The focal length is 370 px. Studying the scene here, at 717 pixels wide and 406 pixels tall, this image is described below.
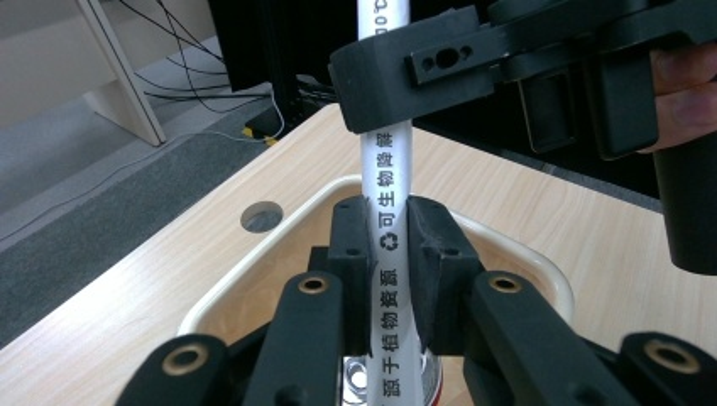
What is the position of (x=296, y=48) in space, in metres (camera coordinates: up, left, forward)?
(0.668, 0.266, 1.576)

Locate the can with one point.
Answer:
(357, 381)

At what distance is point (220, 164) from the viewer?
150.0 cm

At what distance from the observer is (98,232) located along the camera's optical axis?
4.171ft

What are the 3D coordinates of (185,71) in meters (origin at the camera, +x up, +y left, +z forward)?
(0.731, 0.964, 2.030)

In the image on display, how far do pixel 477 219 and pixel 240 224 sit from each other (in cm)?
27.1

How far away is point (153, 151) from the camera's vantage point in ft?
5.16

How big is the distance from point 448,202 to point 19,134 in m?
2.11

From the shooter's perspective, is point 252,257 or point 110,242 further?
point 110,242

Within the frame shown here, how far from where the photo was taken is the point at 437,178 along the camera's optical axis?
1.531 ft

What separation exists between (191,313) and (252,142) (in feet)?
4.92

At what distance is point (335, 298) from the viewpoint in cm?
6.7

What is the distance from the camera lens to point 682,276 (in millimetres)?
361

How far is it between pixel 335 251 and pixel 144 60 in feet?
5.67

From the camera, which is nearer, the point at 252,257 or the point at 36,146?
the point at 252,257

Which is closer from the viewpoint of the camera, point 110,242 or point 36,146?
point 110,242

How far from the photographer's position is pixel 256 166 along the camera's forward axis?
0.49 metres

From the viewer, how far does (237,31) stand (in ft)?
4.65
